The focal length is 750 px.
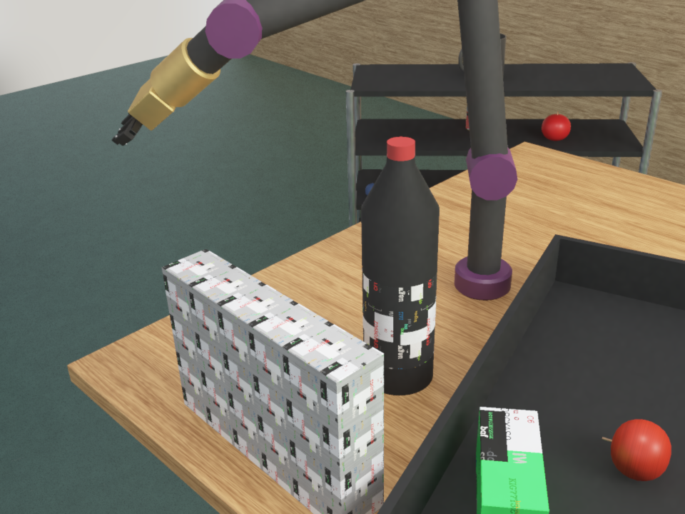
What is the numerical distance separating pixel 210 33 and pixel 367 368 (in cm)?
45.4

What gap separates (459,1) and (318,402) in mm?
536

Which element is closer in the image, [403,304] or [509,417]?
[509,417]

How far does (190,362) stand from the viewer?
33.73 inches

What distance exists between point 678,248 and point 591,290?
21.8 cm

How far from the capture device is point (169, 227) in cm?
297.0

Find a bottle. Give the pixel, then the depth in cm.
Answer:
(400, 270), 83.4 cm

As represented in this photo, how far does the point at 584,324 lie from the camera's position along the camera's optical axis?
1.037 metres

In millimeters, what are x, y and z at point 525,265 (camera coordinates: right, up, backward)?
(288, -13, -1187)

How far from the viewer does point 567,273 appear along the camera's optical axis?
1.123m

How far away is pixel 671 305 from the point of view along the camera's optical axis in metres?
1.066

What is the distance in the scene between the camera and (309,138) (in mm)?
3798

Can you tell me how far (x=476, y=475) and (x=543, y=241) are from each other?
0.557 m

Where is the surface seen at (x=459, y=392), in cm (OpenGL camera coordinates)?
(12.5, -14.5, -80.9)

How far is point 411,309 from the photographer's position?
861mm

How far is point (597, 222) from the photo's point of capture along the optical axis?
4.292 ft

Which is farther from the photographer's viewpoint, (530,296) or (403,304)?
(530,296)

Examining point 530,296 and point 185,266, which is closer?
point 185,266
